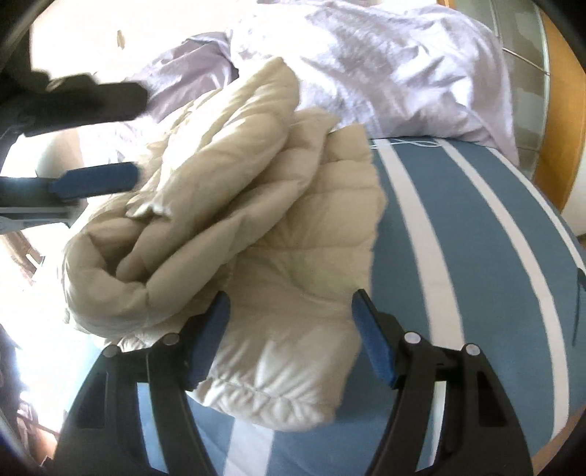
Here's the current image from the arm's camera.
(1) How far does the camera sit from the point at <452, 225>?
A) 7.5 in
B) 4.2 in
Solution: A
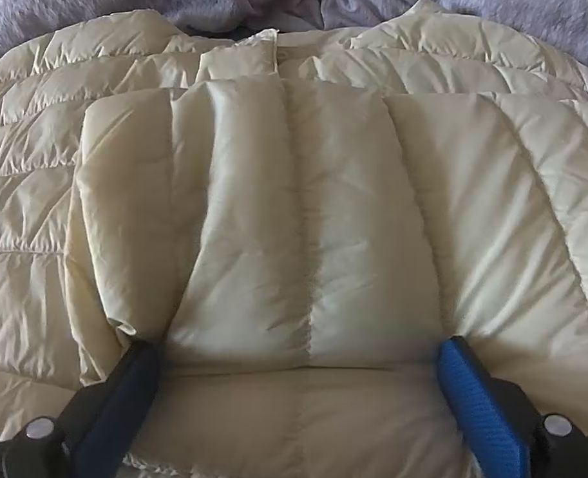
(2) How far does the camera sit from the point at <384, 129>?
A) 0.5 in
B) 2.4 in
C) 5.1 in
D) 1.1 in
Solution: C
